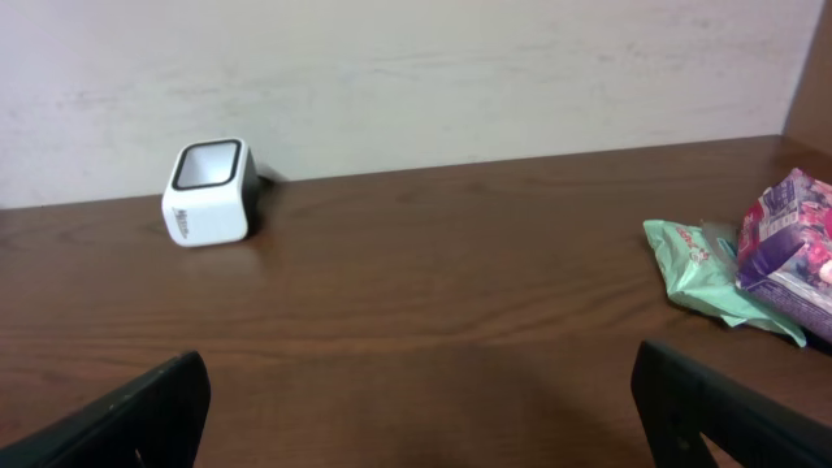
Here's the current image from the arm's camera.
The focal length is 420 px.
Q1. from the fingertips, is the purple foil packet @ 784,259 under 10 cm away
Return a boolean.
A1. False

Q2. What is the Euclidean distance from the gripper fingertips to the green packet @ 694,251? Report lengths in centimetres. Reply in plain English.
A2. Approximately 33.8 cm.

